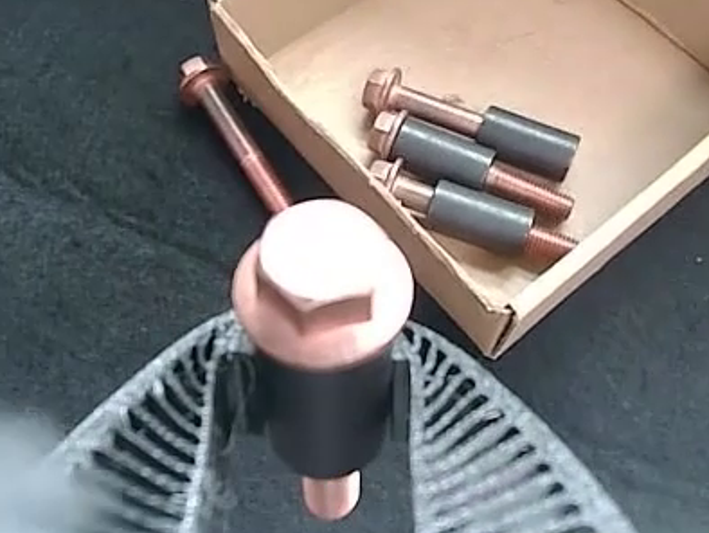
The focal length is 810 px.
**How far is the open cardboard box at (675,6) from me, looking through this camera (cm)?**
Close to 34.8 centimetres.

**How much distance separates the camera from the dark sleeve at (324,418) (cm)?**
Close to 12.3 centimetres.

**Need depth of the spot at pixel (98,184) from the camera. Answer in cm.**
32.6 centimetres.

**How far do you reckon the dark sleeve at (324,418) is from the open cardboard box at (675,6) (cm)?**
Close to 29.9 centimetres.

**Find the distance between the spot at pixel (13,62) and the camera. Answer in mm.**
Looks like 355 millimetres.

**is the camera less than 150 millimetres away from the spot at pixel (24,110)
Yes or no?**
No.

